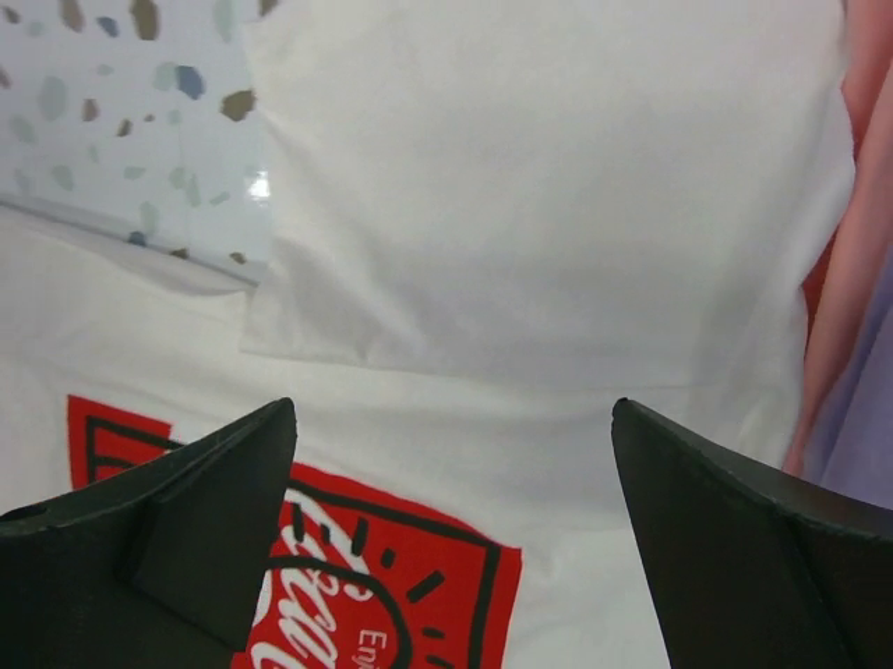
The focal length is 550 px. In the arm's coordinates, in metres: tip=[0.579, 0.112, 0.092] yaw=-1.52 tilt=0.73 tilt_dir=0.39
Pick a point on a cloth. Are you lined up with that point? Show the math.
Cloth: pixel (857, 257)
Going straight down, the gripper lands at: (508, 353)
Error right in the image: about 0.106 m
Error up in the image: about 0.041 m
Image right, in the arm's axes = (cos(yaw), sin(yaw)) = (cos(-1.52), sin(-1.52)) = (0.051, -0.999)
Image up, in the arm's axes = (-sin(yaw), cos(yaw)) = (0.999, 0.051)
Move = error right * image right + error up * image up = 0.106 * (0.051, -0.999) + 0.041 * (0.999, 0.051) = (0.046, -0.104) m
New position = tip + move = (0.579, 0.112) + (0.046, -0.104) = (0.625, 0.008) m
Distance to move = sqrt(0.046^2 + (-0.104)^2) = 0.114 m
Lined up (within 0.02 m)? 0.114 >= 0.02, so no
